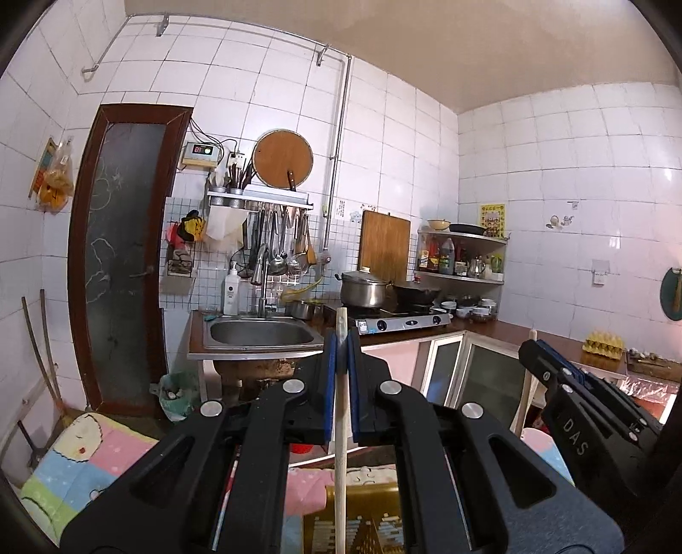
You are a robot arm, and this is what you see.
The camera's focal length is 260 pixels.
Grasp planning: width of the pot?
24.8 centimetres
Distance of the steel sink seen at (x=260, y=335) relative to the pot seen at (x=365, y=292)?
54.8 centimetres
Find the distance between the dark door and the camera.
104.5 centimetres
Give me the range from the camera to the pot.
131.4 centimetres
